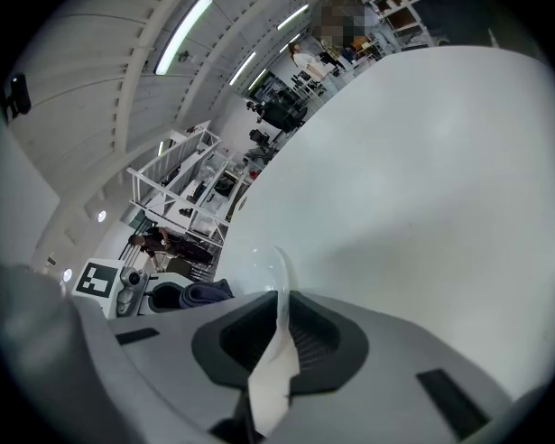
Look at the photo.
Report the depth value at the spot at pixel (194, 198). Use meters. No need to be exact. -> 1.7 m
please estimate depth for the spot at pixel (208, 220)
Use meters. No need to be exact. -> 2.0 m
Does the spot at pixel (222, 294) lie beyond 0.1 m of the camera? Yes or no? -> Yes
Which of the spot at pixel (317, 171) and the spot at pixel (198, 256) is at the greater distance from the camera? -> The spot at pixel (198, 256)
How much distance separates the camera from the spot at pixel (262, 181)? Use meters. No need to be exact. -> 0.4 m
In this picture, how far from the camera is the spot at pixel (168, 134)? Use meters. No need to be exact. -> 2.5 m
Any idea how far the spot at pixel (317, 171) is from the spot at pixel (168, 134)? Use meters. No need to be exact. -> 4.1 m
Find the distance between the spot at pixel (194, 198) and the spot at pixel (198, 256). Use meters. No need to be exact. -> 1.6 m
